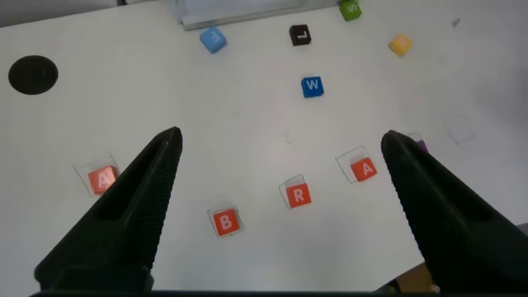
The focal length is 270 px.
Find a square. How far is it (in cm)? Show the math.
Position in the image: (310, 82)
Opposite edges: (311, 77), (314, 97)
Apparent span = √((314 − 311)² + (97 − 77)²) = 20 px
True span ≈ 3.2 cm
Depth = focal length × true span ÷ apparent span = 270 × 3.2 ÷ 20 = 43.2 cm
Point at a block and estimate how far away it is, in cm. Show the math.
Position in the image: (213, 40)
Opposite edges: (206, 30), (220, 48)
Apparent span = √((220 − 206)² + (48 − 30)²) = 23 px
True span ≈ 3.5 cm
Depth = focal length × true span ÷ apparent span = 270 × 3.5 ÷ 23 = 41.1 cm
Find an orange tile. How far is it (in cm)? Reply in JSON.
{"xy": [364, 168], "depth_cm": 42.1}
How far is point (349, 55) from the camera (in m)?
0.476
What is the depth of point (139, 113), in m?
0.383
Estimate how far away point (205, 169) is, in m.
0.386
